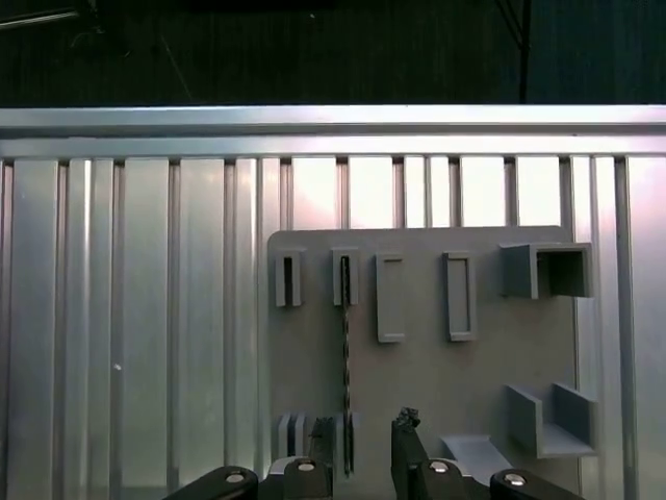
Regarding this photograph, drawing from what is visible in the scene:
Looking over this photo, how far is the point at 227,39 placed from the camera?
3.635 ft

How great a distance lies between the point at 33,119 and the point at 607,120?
1.320 ft

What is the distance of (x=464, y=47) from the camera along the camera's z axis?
1103 millimetres

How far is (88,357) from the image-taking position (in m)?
0.283

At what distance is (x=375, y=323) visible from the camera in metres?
0.278

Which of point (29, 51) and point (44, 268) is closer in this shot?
point (44, 268)

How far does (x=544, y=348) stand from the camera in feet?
0.914

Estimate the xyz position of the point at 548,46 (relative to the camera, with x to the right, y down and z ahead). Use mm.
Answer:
(591, -569, 1109)

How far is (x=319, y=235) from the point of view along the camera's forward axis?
28.0cm

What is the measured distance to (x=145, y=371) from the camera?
28.3 centimetres

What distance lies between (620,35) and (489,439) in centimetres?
130.8

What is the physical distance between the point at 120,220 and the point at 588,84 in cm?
125.0

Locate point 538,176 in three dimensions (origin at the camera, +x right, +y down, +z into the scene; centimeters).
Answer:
(14.6, -5.6, 28.9)

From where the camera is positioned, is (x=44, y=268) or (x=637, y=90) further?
(x=637, y=90)

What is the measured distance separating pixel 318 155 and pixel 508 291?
0.158 metres

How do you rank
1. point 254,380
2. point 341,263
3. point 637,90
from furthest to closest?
point 637,90, point 254,380, point 341,263

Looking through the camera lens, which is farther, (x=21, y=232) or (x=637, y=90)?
(x=637, y=90)

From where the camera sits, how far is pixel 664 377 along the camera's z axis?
0.286m

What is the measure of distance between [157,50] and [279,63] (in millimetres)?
335

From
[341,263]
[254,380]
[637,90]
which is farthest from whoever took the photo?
[637,90]

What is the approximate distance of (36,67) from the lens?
1.121 m

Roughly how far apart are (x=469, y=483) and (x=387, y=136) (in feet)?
0.758

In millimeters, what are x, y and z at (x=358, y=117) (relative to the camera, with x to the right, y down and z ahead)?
(19, -96, 287)
